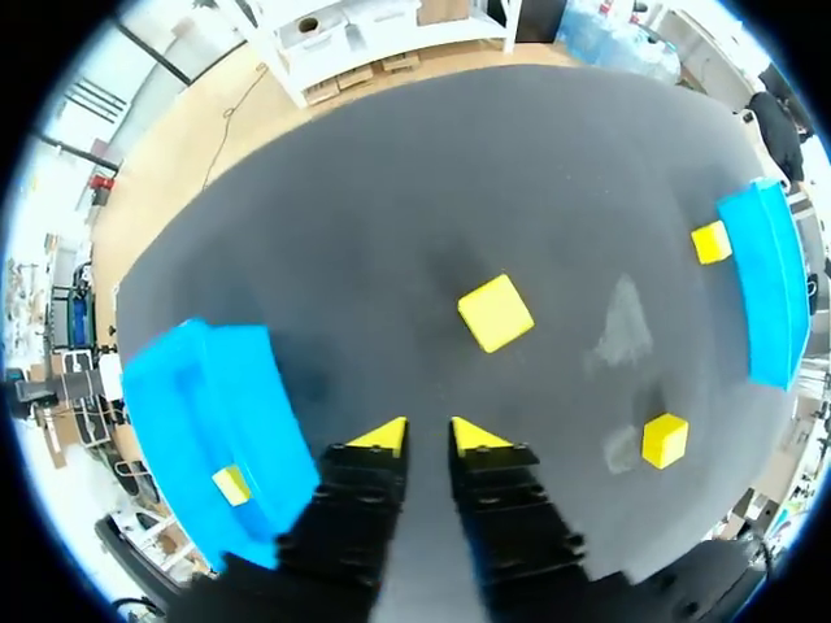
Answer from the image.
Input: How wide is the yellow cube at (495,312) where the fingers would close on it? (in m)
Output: Approximately 0.031 meters.
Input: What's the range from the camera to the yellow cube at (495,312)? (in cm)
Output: That's 13.9 centimeters.
